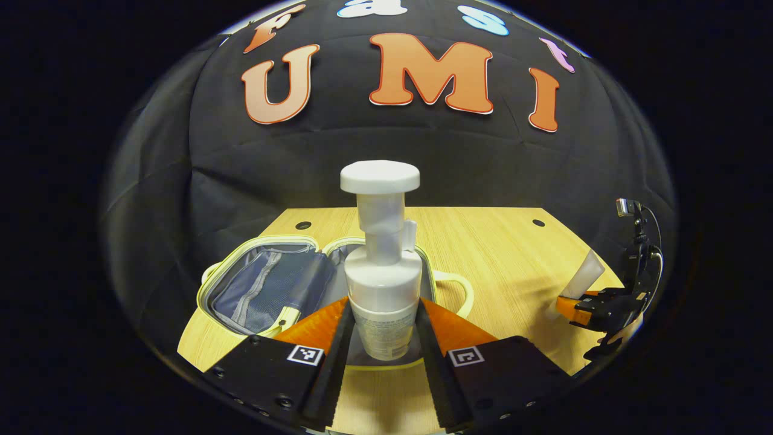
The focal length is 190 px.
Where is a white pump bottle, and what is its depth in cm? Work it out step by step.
Location: (382, 264)
Opposite edges: (345, 261), (421, 259)
Size in pixels = sqrt((421 - 345)^2 + (261 - 259)^2) = 76 px
Physical size: about 4.4 cm
Depth = focal length * physical size / size in pixels = 190 * 4.4 / 76 = 11.0 cm
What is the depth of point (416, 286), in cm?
10.6
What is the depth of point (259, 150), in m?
0.542
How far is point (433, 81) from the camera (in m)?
0.402
